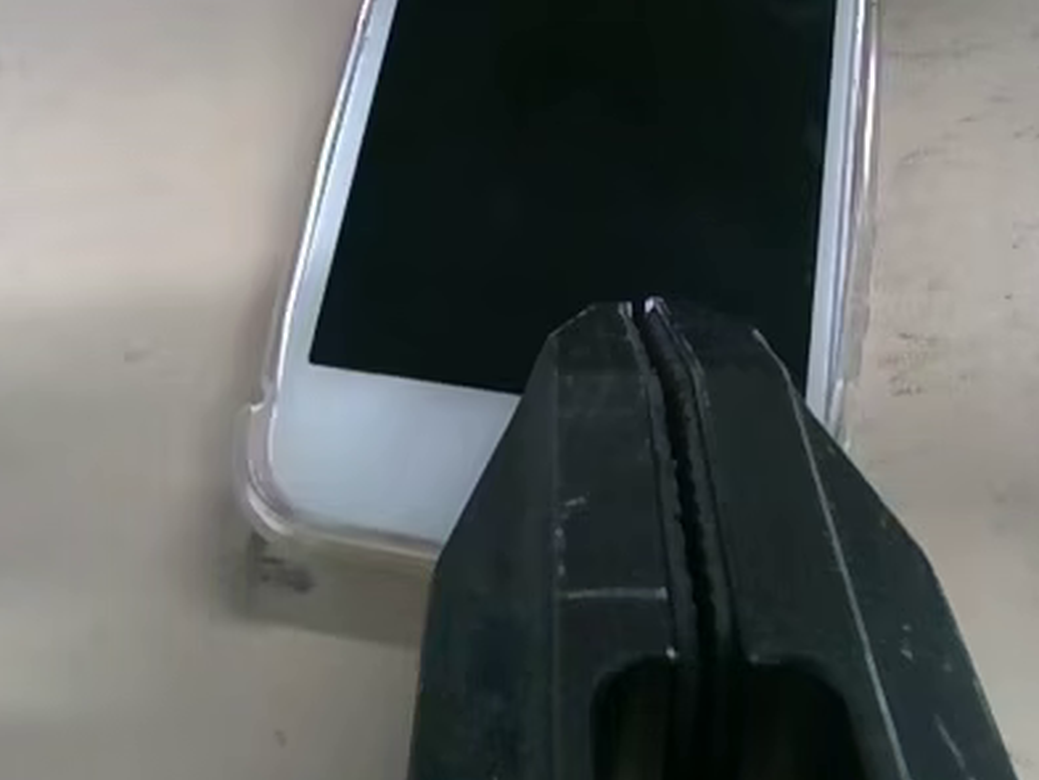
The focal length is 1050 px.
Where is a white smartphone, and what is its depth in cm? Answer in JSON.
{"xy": [604, 99], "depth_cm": 11.7}
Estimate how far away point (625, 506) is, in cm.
6.6
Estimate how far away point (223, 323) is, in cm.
11.3
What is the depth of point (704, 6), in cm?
12.1
